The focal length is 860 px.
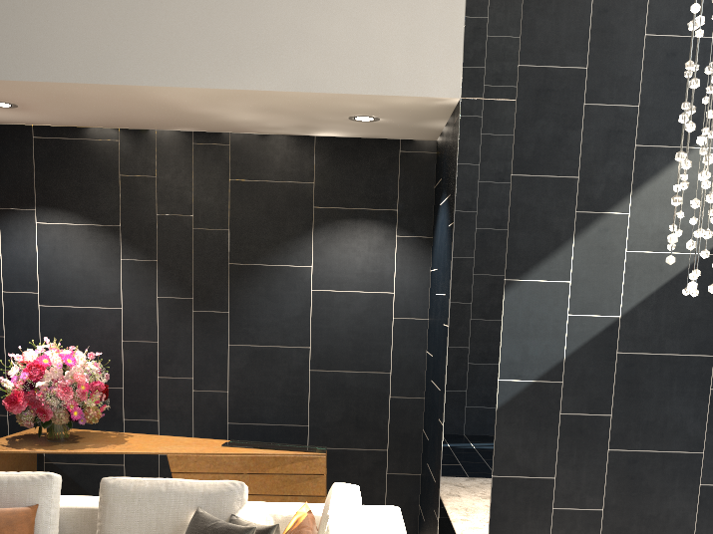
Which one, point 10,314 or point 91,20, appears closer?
point 91,20

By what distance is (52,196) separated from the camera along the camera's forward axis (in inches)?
242

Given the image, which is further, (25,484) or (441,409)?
(441,409)

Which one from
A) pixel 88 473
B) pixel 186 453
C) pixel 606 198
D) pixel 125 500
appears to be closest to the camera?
pixel 125 500

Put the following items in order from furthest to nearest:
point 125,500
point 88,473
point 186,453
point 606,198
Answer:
point 88,473, point 186,453, point 606,198, point 125,500

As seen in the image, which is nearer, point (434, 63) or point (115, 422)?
point (434, 63)

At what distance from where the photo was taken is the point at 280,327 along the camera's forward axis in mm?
6134

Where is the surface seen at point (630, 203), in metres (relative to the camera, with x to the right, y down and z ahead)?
(1.50, -0.33, 4.87)

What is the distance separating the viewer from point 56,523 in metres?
3.94

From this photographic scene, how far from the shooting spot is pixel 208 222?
6.16 m

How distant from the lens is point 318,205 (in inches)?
243

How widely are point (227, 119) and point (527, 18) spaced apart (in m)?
1.92

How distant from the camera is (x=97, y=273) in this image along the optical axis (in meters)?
6.14

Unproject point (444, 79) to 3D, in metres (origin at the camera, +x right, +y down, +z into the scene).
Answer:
(0.47, -0.97, 4.89)

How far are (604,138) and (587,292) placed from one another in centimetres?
81

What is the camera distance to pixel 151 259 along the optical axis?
6.14 meters

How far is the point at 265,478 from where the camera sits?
529 centimetres

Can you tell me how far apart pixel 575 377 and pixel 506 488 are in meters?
0.75

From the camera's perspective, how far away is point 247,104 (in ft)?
17.2

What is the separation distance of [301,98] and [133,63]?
901mm

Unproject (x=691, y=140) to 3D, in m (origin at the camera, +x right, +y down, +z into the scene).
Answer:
(1.81, -0.66, 4.88)

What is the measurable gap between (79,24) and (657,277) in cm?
338

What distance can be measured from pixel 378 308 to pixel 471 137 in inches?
65.2
